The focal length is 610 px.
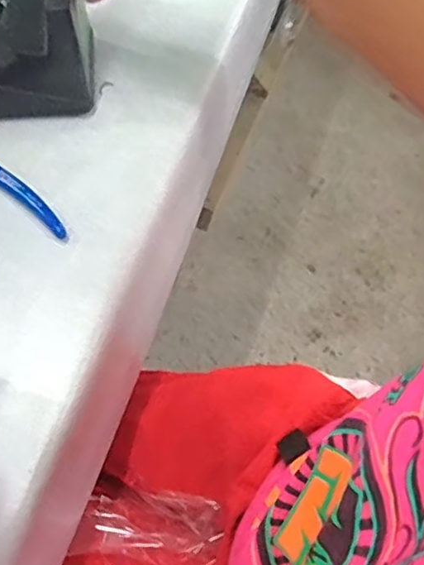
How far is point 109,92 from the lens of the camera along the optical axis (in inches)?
19.55

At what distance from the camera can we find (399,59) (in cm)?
39.1

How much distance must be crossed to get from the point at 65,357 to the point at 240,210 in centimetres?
98.5

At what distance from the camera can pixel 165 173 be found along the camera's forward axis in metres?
0.470

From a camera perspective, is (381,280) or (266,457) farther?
(381,280)

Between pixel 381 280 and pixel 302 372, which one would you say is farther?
pixel 381 280

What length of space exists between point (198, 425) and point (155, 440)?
1.70 inches

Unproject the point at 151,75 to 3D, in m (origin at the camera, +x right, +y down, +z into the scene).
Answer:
(-0.050, -0.160, 0.504)

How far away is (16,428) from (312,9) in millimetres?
314

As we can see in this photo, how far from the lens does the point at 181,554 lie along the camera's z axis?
1.666 feet

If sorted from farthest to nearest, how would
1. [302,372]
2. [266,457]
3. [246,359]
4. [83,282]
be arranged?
[246,359]
[302,372]
[266,457]
[83,282]

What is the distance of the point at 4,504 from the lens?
1.179ft

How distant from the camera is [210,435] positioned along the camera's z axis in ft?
1.773

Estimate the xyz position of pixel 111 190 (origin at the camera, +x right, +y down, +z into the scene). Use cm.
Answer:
(-7.6, -6.6, 46.0)

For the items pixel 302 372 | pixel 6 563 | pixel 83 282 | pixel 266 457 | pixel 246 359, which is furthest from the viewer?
pixel 246 359

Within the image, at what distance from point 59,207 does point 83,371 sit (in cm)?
12.5

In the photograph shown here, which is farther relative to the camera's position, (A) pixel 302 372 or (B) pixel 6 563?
(A) pixel 302 372

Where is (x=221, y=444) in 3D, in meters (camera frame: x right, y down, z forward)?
(0.008, 0.144, 0.534)

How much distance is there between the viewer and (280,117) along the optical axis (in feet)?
4.630

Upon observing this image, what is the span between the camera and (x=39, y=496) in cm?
37.0

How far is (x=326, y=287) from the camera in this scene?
1.295 metres

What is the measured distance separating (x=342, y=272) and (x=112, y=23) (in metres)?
0.888

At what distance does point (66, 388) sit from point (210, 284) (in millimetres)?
894
